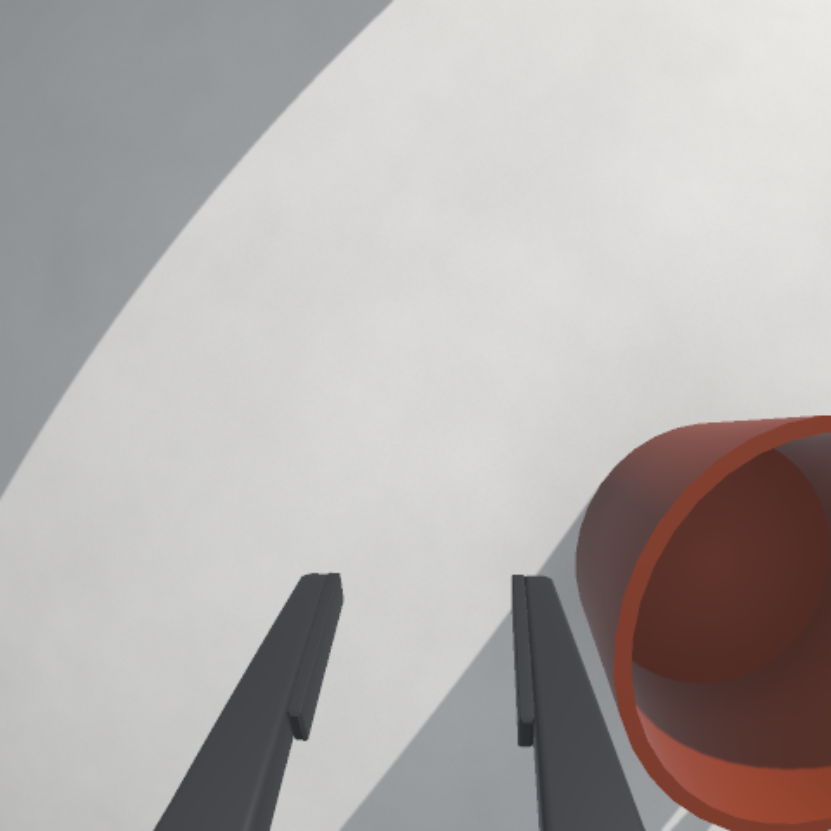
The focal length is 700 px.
Input: From the wrist camera view, how far is the mug from the fingertips? Measure in inches.
Output: 5.2 in
Input: Based on the wrist camera, what up or down move of the end effector aligns it with pixel 693,262? Measure in inches.
Output: Up by 1.2 in
Input: After a 7.9 in push forward along its pointing axis, is the end effector still shy of pixel 516,461?
Output: No
Input: Which way is pixel 516,461, left or right of the gripper jaws?
Output: Right
Input: Distance from the jaw tips to pixel 693,262 along the approach axis? Measure in inches.
Output: 4.3 in
